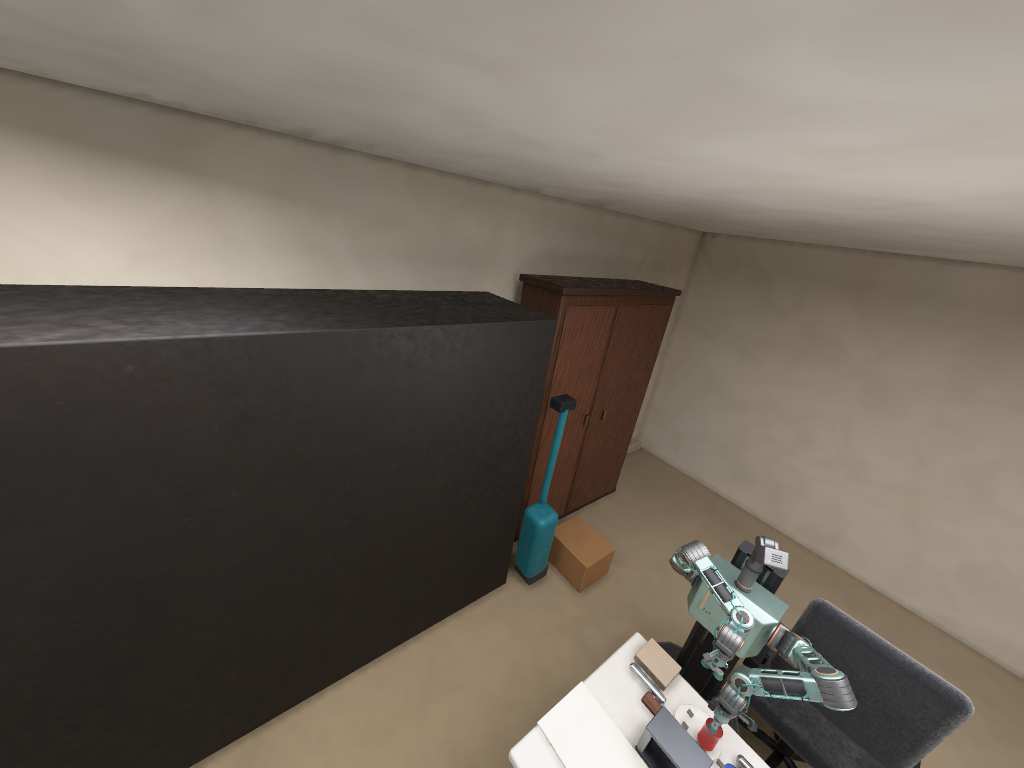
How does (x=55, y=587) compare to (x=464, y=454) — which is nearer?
(x=55, y=587)

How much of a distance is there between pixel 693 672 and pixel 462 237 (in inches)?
112.65

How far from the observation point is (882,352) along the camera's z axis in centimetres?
302.0

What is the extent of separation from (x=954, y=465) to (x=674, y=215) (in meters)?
2.859

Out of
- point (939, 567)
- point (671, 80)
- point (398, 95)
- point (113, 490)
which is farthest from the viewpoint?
point (939, 567)

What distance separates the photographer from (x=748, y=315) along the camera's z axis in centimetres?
374.4

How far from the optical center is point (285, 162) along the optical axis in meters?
1.667

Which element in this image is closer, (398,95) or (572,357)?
(398,95)

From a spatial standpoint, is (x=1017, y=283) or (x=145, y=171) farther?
(x=1017, y=283)

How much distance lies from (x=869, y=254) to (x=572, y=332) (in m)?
2.638

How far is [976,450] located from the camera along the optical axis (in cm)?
270.5

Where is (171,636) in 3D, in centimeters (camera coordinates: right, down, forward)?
(-129.0, 95.7, 139.7)

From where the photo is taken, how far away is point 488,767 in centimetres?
184.0

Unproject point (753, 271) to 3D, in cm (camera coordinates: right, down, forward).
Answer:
(239.5, -111.6, 365.7)

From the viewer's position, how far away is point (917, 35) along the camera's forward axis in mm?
356

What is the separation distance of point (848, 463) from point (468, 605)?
11.426ft

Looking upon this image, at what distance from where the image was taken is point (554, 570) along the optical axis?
2963mm

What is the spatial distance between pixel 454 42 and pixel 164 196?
5.428ft

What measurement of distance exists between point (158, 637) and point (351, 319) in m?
1.378

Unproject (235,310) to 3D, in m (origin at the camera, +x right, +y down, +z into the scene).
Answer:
(-1.009, -0.268, 1.345)

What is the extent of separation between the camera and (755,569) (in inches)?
62.24

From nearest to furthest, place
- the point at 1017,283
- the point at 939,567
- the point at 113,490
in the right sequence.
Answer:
the point at 113,490
the point at 1017,283
the point at 939,567

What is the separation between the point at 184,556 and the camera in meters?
1.311
